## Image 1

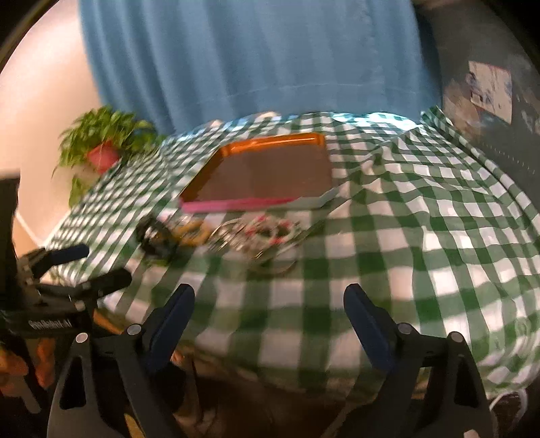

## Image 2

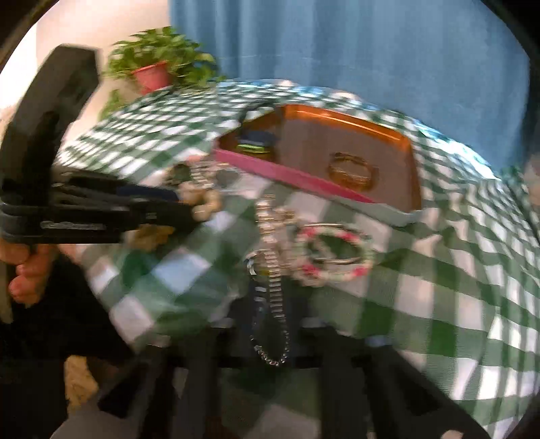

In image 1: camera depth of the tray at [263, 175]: 36.0 centimetres
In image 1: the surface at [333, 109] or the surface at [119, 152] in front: the surface at [333, 109]
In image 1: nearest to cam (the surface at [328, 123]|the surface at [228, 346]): the surface at [228, 346]
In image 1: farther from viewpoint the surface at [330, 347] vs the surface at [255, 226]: the surface at [255, 226]
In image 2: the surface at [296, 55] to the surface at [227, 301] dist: 66.0 centimetres
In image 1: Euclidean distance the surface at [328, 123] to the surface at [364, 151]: 19.0 centimetres
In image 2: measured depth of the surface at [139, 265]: 13.7 centimetres
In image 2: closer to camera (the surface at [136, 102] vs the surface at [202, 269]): the surface at [202, 269]
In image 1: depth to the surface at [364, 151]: 36.7 centimetres
